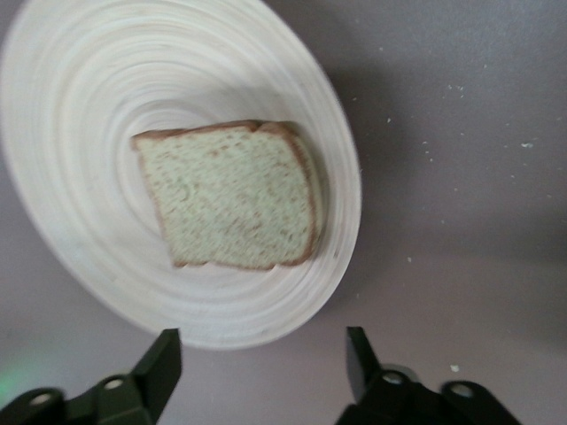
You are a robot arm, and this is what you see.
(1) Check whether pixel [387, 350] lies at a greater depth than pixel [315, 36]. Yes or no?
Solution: yes
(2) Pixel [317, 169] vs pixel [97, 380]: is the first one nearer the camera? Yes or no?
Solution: yes
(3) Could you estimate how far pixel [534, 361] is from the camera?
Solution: 27.2cm
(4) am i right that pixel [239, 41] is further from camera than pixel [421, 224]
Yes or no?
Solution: no
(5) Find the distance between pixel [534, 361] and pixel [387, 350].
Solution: 11.3cm
